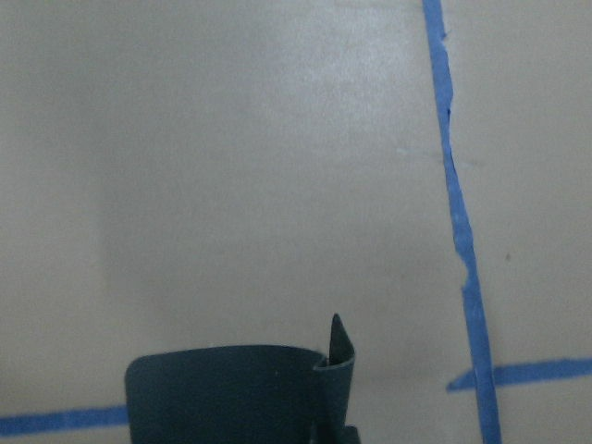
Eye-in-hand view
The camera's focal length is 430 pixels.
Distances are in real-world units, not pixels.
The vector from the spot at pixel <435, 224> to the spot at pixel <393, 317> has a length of 5.3 centimeters.
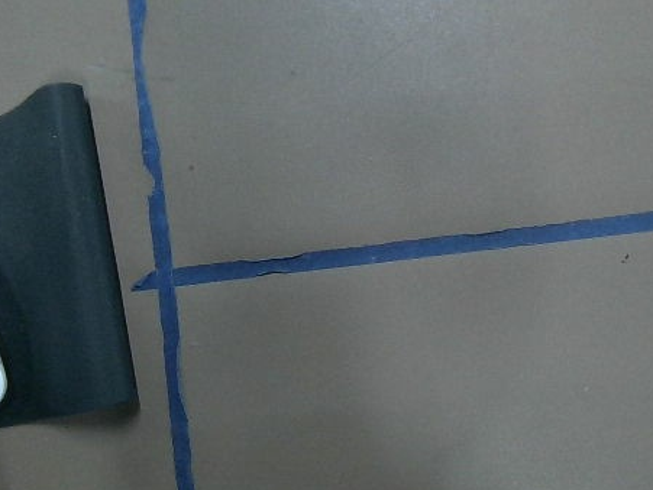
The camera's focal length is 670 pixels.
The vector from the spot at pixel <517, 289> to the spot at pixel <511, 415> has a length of 6.7 centimeters.
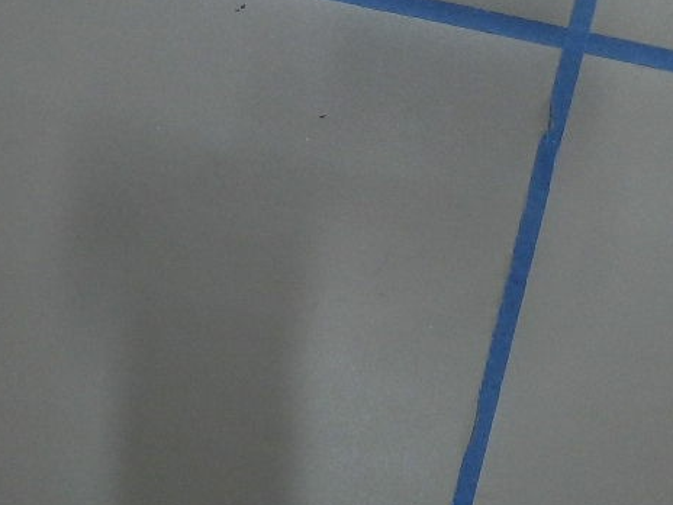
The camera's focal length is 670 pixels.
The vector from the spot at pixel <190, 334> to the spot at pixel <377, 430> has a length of 10.5 centimeters.
